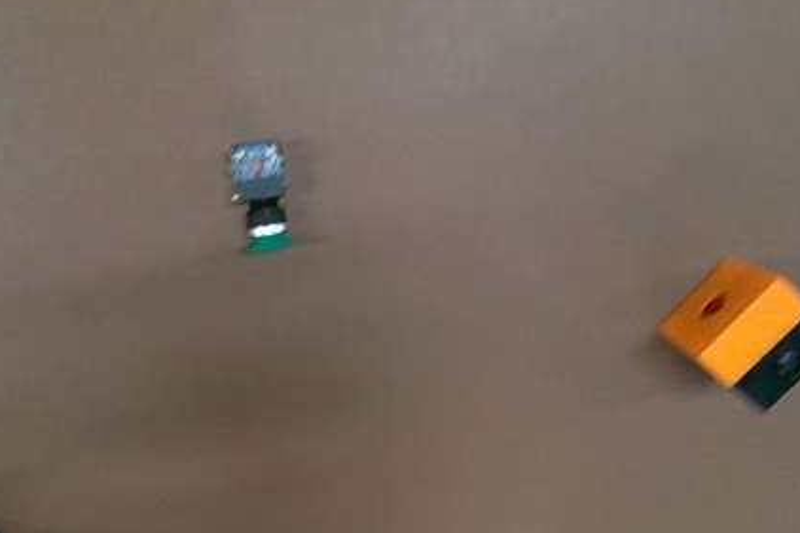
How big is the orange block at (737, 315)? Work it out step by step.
True size ≈ 7.5 cm
Edge pixels: (696, 359), (778, 273)
Apparent size = √((778 - 696)² + (359 - 273)²) = 119 px
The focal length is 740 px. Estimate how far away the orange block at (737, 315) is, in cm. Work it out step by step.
Depth = focal length · true size / apparent size = 740 · 7.5 / 119 = 46.6 cm
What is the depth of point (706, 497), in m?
0.601
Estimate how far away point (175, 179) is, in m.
0.550
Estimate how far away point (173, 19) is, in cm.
51.7
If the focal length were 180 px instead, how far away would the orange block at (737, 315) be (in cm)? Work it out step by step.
Depth = focal length · true size / apparent size = 180 · 7.5 / 119 = 11.3 cm
